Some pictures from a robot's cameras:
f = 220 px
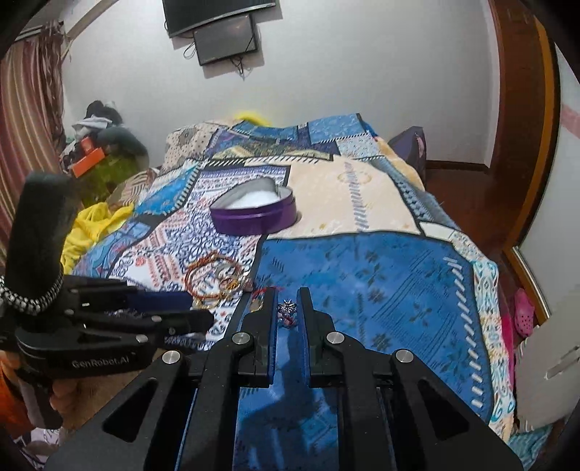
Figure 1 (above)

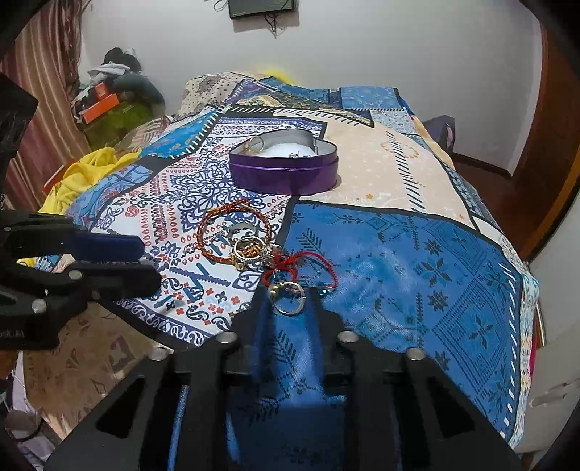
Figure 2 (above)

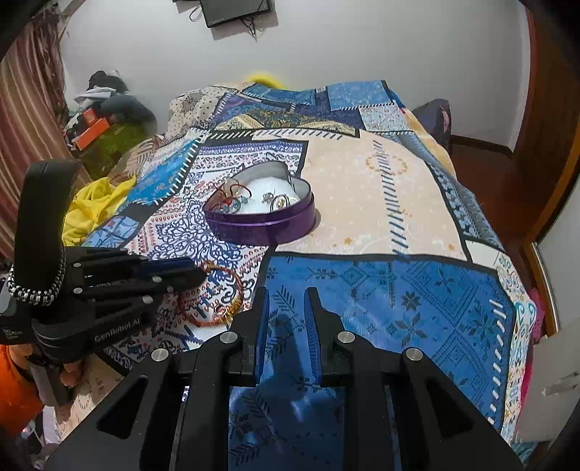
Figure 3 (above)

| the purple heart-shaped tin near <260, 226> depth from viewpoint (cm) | 18 |
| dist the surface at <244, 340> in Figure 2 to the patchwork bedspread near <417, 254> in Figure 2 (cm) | 11 |
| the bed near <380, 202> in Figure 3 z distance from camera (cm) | 20 |
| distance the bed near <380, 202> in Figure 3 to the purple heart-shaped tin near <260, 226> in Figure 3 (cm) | 11 |
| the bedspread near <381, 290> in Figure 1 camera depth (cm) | 15 |
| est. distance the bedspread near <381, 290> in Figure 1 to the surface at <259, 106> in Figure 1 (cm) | 150 |
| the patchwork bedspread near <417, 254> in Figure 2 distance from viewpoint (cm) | 12 |
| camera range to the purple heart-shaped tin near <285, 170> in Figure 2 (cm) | 18 |
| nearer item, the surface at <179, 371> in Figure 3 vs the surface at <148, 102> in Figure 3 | surface at <179, 371> in Figure 3 |
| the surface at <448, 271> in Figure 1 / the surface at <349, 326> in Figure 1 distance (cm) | 10 |
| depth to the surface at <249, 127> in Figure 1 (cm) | 83 |
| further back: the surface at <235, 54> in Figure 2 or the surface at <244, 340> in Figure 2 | surface at <235, 54> in Figure 2 |
